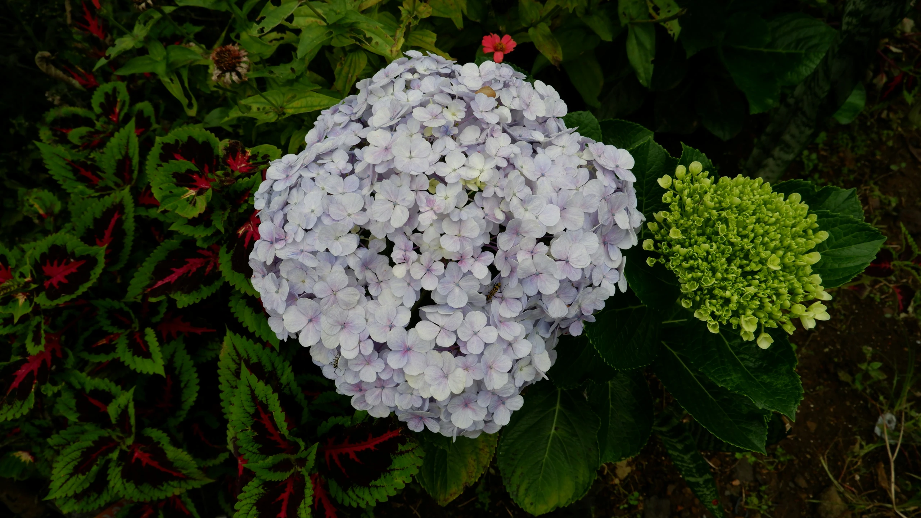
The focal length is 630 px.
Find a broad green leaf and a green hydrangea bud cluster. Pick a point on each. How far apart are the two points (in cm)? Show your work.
Broad green leaf: pixel (747, 365), depth ≈ 36.0 cm
Green hydrangea bud cluster: pixel (739, 252), depth ≈ 33.2 cm
Offset in the image plane ≈ 6.6 cm
Depth offset = 36.0 - 33.2 = 2.8 cm
Straight-line distance = sqrt(offset in the image plane^2 + depth offset^2) = sqrt(6.6^2 + 2.8^2) = 7.2 cm
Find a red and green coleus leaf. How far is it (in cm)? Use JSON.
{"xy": [366, 462], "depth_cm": 39.7}
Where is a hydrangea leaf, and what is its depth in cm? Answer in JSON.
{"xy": [712, 402], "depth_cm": 39.2}
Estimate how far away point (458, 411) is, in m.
0.314
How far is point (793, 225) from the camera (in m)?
0.345
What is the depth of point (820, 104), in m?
0.443
